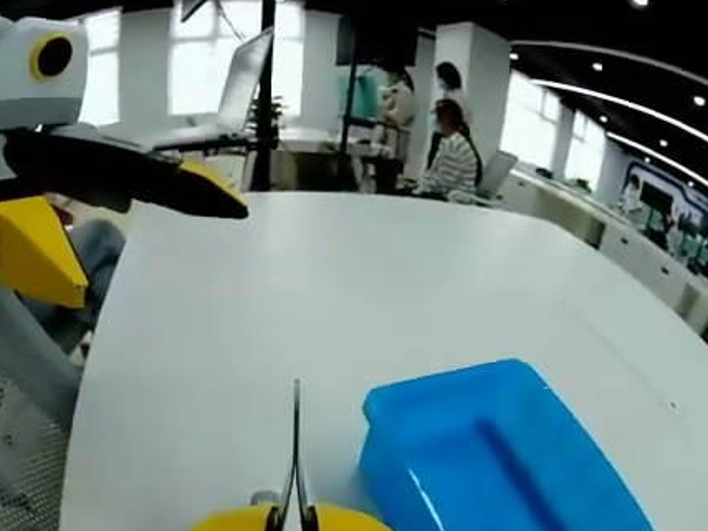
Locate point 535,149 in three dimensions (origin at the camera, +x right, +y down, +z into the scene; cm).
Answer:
(307.0, -204.9, 508.8)

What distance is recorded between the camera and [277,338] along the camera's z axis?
264 mm

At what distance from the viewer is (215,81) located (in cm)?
349.9

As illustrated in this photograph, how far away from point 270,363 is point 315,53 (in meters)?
4.55

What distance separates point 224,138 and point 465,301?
1.706ft

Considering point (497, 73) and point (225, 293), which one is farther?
point (497, 73)

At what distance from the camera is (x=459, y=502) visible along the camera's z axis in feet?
0.51

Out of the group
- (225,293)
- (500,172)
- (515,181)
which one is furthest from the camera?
(515,181)

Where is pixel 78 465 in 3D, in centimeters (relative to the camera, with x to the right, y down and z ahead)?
(-15.0, 10.5, 12.3)

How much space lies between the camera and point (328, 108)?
13.753ft

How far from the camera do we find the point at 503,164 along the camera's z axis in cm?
204.3

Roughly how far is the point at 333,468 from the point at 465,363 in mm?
157

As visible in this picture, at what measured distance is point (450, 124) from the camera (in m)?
1.95

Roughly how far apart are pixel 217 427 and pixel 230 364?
0.187 feet

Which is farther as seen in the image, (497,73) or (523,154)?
(523,154)

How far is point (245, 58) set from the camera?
70.3 centimetres

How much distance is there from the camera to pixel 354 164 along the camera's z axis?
7.510ft
